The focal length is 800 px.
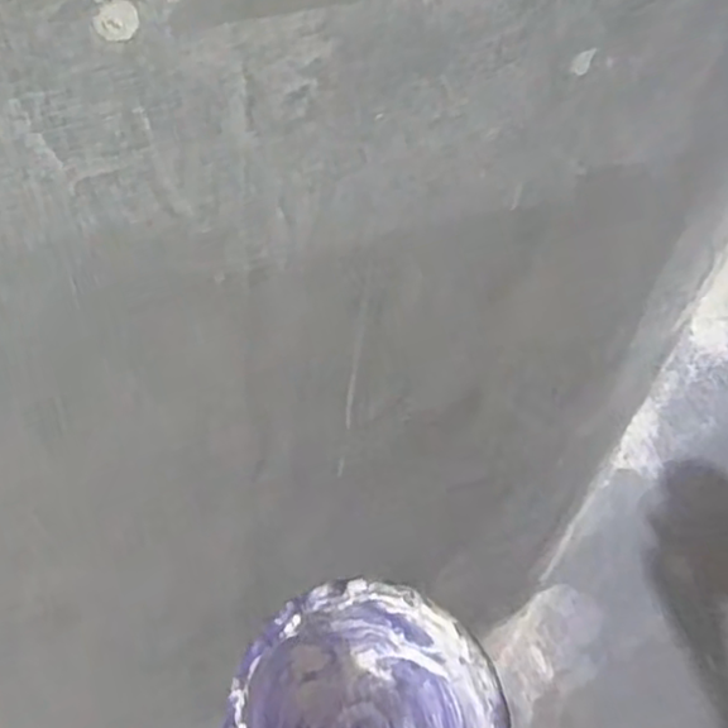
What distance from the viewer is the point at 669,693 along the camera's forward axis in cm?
93.3

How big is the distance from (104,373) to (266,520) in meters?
0.231

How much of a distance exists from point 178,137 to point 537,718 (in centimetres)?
113.7

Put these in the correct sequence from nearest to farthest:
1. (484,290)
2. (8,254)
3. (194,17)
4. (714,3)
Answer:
1. (194,17)
2. (8,254)
3. (714,3)
4. (484,290)

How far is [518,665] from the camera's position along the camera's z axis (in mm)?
1237

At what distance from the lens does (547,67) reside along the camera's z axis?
39.9 centimetres

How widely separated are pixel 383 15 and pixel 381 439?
1.106 feet

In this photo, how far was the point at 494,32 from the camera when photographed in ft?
1.183

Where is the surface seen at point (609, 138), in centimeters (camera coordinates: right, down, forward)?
(14.0, -13.2, 47.0)

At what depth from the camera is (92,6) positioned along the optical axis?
0.257 meters

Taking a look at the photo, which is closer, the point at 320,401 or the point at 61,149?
the point at 61,149

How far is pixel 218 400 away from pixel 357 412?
12.1cm

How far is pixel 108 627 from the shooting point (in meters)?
0.587

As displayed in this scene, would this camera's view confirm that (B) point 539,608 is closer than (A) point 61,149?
No

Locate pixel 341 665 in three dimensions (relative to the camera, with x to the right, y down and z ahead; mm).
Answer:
(-14, 162, 453)

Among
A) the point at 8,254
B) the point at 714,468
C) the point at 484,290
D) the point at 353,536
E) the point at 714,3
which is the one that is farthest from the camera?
the point at 714,468

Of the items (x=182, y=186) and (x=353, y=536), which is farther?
(x=353, y=536)

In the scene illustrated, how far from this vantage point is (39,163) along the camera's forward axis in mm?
289

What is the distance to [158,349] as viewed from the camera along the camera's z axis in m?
0.398

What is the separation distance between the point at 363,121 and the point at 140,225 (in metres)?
0.110

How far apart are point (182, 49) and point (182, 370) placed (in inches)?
7.14

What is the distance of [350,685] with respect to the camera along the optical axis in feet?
1.476

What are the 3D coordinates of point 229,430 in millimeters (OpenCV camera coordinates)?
(-82, 38, 477)
